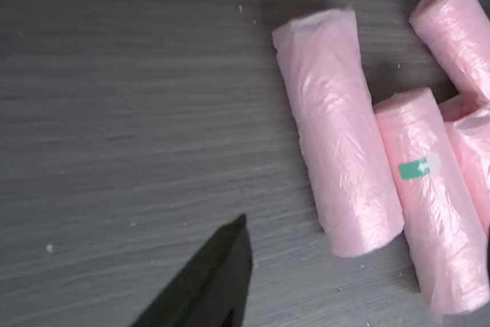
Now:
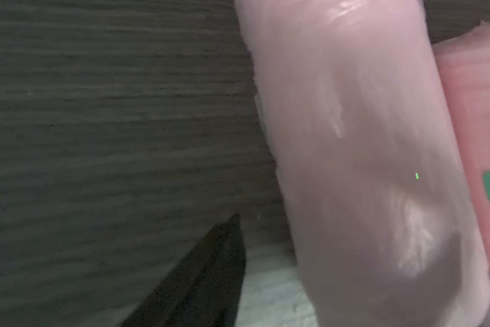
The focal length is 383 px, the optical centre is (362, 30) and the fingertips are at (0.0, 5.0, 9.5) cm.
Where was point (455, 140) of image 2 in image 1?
[385, 152]
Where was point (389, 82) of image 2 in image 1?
[353, 132]
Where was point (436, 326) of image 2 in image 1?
[376, 233]
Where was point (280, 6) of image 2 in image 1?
[309, 105]
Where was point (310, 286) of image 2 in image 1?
[322, 223]
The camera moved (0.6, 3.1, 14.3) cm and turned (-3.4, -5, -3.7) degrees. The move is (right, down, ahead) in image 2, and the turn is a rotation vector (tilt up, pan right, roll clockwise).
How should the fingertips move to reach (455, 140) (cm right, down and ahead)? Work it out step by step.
Same point in image 1: (385, 152)
Lens distortion: small
With the camera's turn undone = (385, 152) rotated by (3.4, 5, 3.7) degrees = (411, 131)
Shift in x = 411 - 455 = -44 px
Pixels from centre = 411 - 362 = 49 px
Depth = (focal length × move right - pixels from centre × move ahead) / shift = (383 × 0.6 - 49 × 14.3) / (-44) = (229.8 - 700.7) / (-44) = -470.9 / (-44) = 10.7 cm
Right of the camera ≈ 2.6 cm
Down from the camera ≈ 2.9 cm
From the fingertips = (right, down, depth) - fingertips = (2.6, 2.9, 10.7) - (0.0, 5.0, 9.5) = (2.6, -2.1, 1.2) cm
Between the fingers? no
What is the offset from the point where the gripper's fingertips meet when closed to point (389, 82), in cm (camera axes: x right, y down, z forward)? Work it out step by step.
Same point in image 1: (353, 132)
Lens distortion: small, but non-square pixels can throw off triangulation
Depth by eye ≈ 9.4 cm
Right of the camera = (x - centre x) × depth / focal length = (389 - 362) × 9.4 / 383 = 0.7 cm
Down from the camera = (y - centre y) × depth / focal length = (82 - 30) × 9.4 / 383 = 1.3 cm
From the fingertips = (right, down, depth) - fingertips = (0.7, 1.3, 9.4) - (0.0, 5.0, 9.5) = (0.7, -3.7, -0.1) cm
Between the fingers? no
